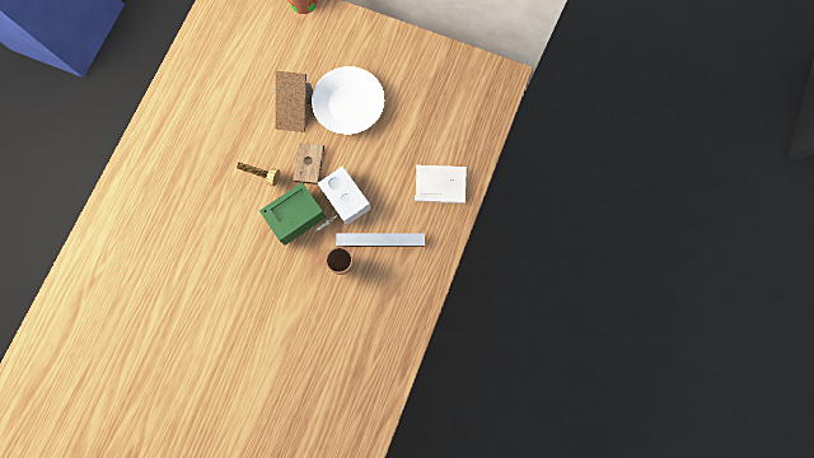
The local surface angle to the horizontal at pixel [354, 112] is 0°.
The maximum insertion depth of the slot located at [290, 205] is 5 mm.
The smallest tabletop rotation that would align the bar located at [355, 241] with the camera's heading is 88°.
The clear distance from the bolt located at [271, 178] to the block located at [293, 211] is 39 mm.
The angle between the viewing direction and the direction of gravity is 12°.
